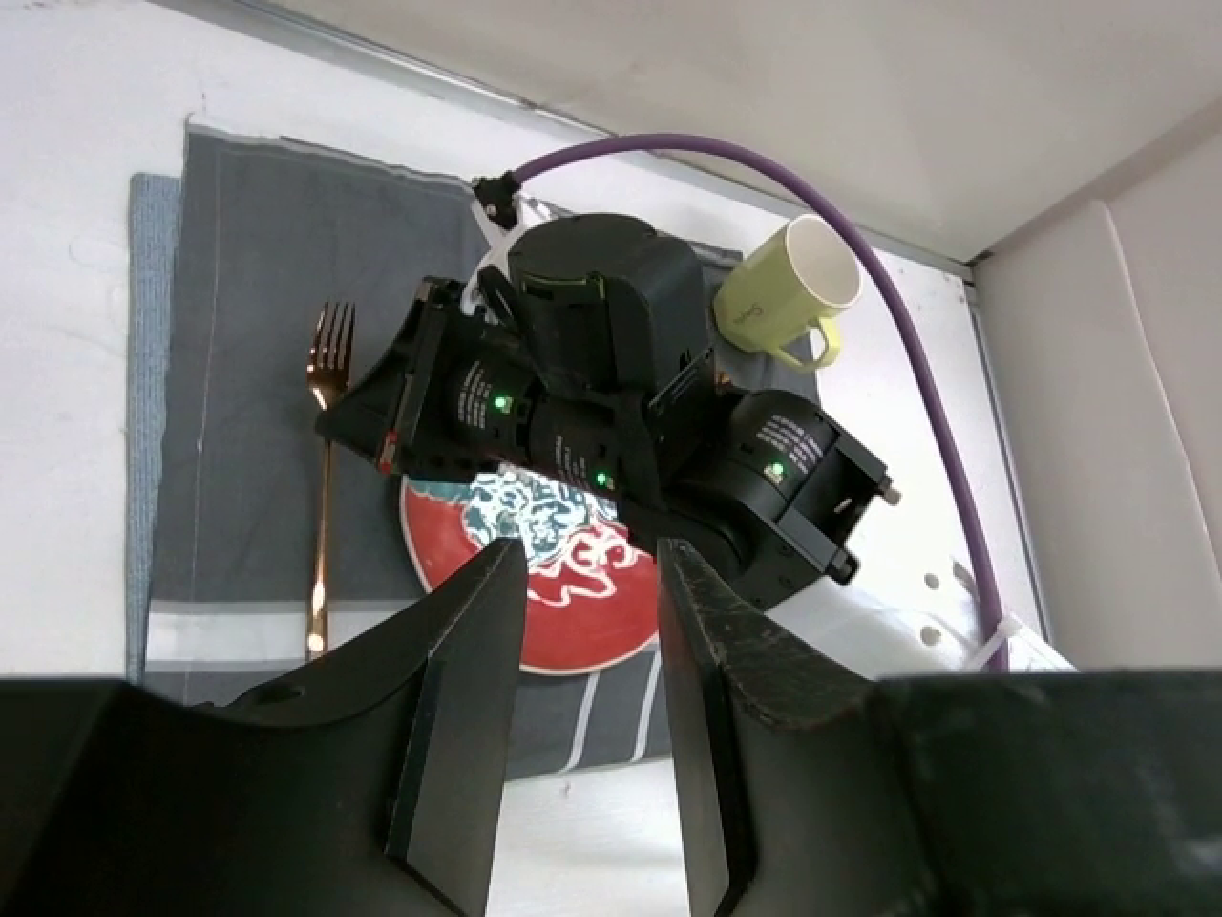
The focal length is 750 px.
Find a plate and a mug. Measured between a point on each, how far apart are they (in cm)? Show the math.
Plate: pixel (592, 591), depth ~ 51.4 cm
Mug: pixel (791, 287), depth ~ 58.2 cm
Difference in the image plane ~ 27.2 cm
Depth difference = 58.2 - 51.4 = 6.8 cm
Total distance = sqrt(difference in the image plane**2 + depth difference**2) = sqrt(27.2**2 + 6.8**2) = 28.0 cm
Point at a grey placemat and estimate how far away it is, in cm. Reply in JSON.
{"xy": [294, 228], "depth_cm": 49.0}
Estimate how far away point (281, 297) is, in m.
0.47
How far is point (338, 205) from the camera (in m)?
0.51
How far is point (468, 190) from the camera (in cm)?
56.7
